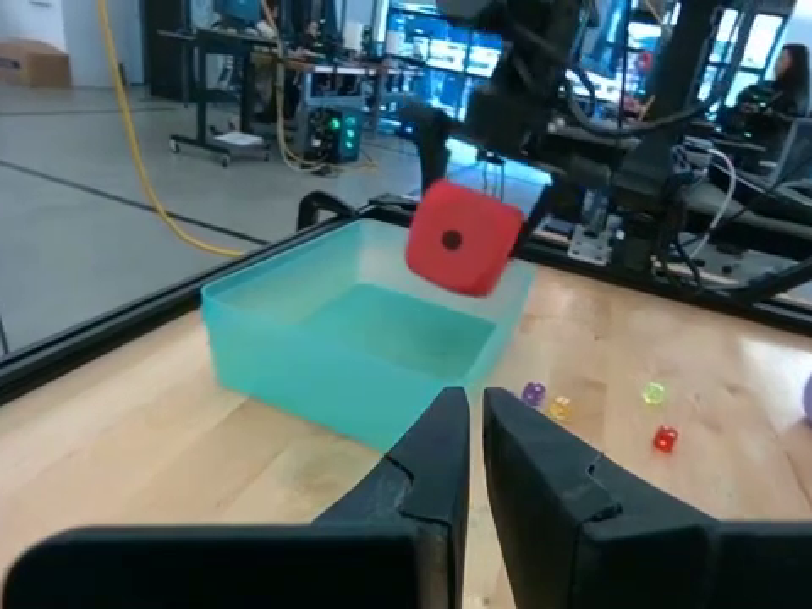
**Which direction, left or right, aligns the end effector with the teal tray at 301,301? Return JSON.**
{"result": "left"}

**For the next grasp on the red die at 665,437, shift left or shift right? Return JSON.**
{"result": "right"}

**Give the along-axis distance from the fingertip plane to the red die at 665,437. Use m. Return JSON.**
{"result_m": 0.245}

**I'd like the distance from the camera to the teal tray at 301,301. Use m. Return JSON.**
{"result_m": 0.477}

